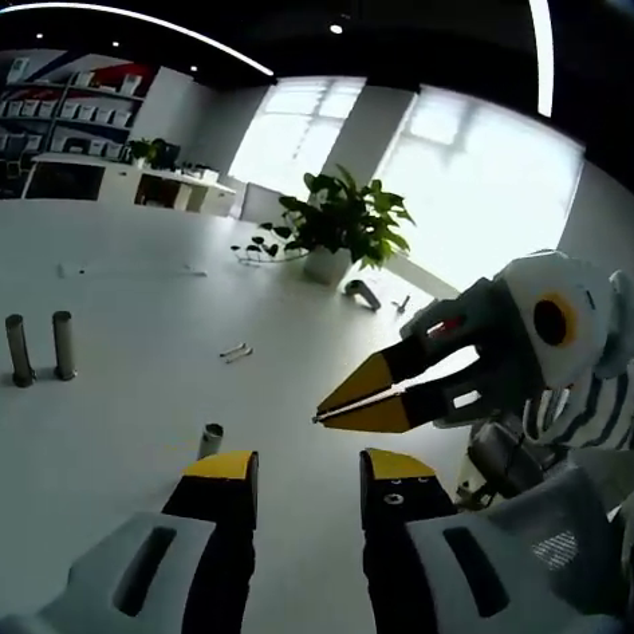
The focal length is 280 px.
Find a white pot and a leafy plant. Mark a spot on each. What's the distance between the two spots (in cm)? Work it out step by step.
White pot: at (327, 267), depth ≈ 84.0 cm
Leafy plant: at (347, 217), depth ≈ 76.4 cm
Gap across the image ≈ 14.3 cm
Depth gap = 84.0 − 76.4 = 7.6 cm
Distance = √(gap across the image² + depth gap²) = √(14.3² + 7.6²) = 16.2 cm
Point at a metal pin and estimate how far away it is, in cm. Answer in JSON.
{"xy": [65, 369], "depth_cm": 19.4}
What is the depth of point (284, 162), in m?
3.119
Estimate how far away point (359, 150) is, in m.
2.393
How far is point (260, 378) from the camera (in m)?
0.345
